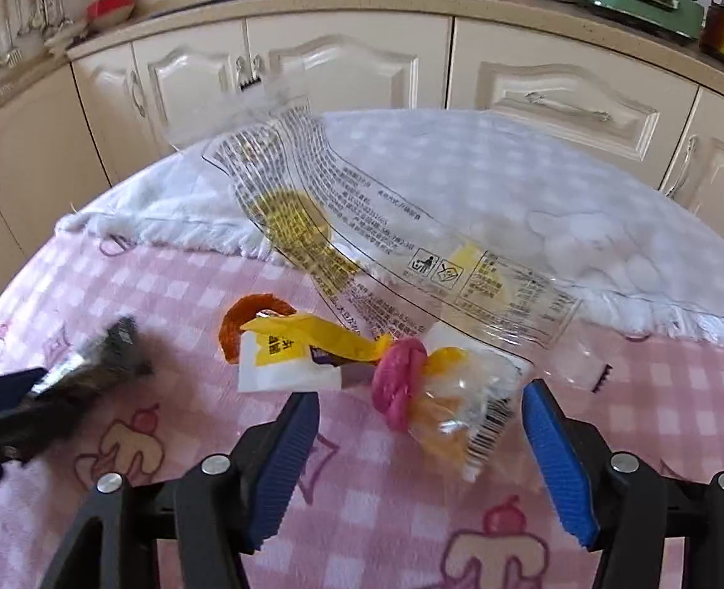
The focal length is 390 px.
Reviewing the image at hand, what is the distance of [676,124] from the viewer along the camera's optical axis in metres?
0.423

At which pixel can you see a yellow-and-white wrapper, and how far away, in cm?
(292, 360), 12.4 cm

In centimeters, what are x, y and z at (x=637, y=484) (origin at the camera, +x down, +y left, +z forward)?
(4.0, -5.4, 5.8)

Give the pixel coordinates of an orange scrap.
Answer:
(238, 322)

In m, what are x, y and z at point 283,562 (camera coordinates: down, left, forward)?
(0.087, 0.030, 0.105)

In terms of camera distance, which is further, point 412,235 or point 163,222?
point 163,222

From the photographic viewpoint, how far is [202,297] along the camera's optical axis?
18.3 cm

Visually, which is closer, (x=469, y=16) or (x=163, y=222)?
(x=163, y=222)

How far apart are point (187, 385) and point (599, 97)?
0.635 meters

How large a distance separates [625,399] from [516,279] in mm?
73

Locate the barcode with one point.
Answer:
[486,432]

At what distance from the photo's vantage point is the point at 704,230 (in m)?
0.195

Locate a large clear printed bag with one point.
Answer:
[368, 215]

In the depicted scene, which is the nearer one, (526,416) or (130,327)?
(526,416)

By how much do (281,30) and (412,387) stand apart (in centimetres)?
71.6

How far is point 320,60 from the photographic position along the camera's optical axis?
61.5cm

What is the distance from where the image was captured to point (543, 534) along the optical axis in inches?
4.05

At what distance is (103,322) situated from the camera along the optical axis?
177 millimetres

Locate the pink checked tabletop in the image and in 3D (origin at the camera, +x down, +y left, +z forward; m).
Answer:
(355, 531), at (0.078, 0.005, 0.112)

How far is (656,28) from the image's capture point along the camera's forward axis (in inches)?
16.27

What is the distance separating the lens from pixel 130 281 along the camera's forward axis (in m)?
0.195

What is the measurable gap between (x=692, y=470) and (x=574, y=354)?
7.7 centimetres
